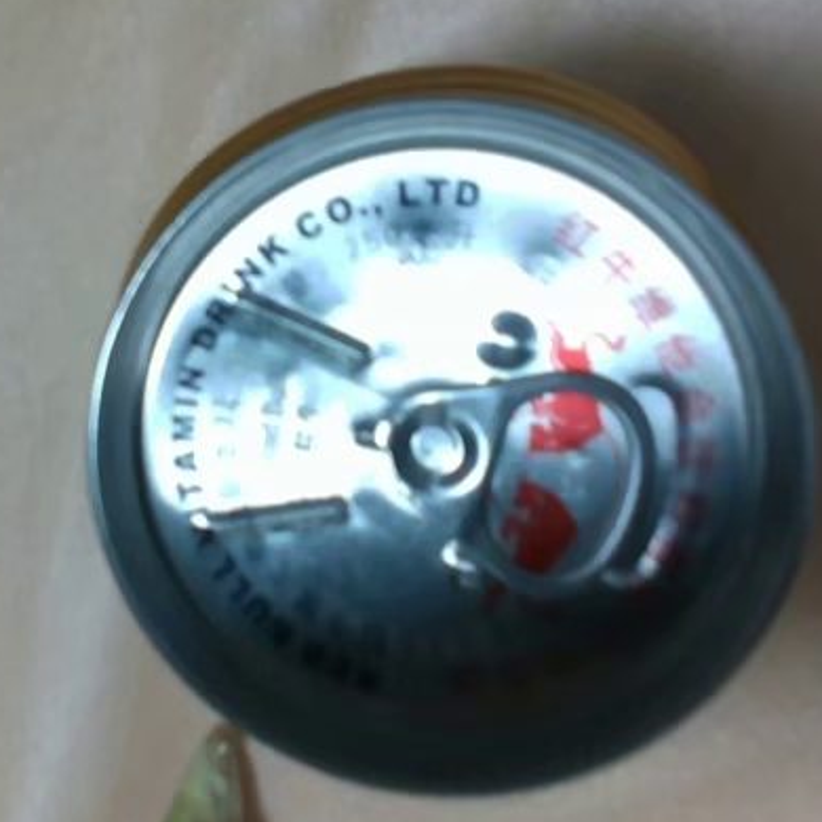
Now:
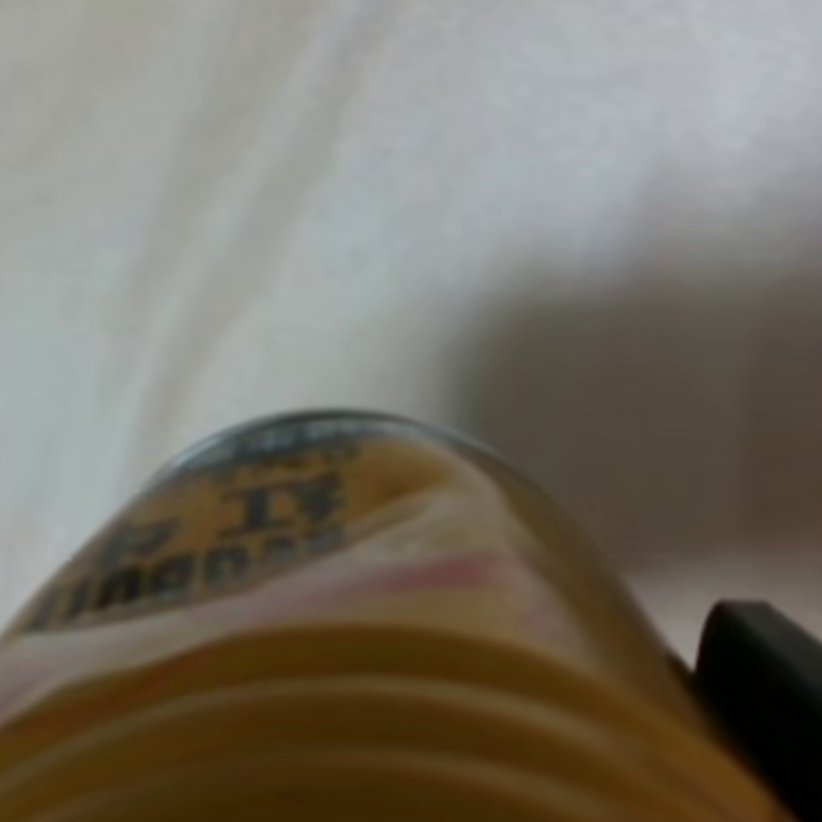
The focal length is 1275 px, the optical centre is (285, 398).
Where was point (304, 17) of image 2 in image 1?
out of view
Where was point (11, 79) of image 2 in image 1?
out of view
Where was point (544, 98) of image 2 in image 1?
out of view
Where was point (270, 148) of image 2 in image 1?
out of view
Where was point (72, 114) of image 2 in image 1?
out of view
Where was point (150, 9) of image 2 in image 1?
out of view
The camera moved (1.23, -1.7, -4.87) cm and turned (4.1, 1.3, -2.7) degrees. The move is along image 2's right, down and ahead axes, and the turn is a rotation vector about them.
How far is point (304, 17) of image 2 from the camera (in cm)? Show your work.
Same point in image 1: out of view, so can't triangulate
Estimated depth ≈ 21.3 cm
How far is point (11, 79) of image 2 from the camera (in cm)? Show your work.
Same point in image 1: out of view, so can't triangulate
Estimated depth ≈ 22.8 cm
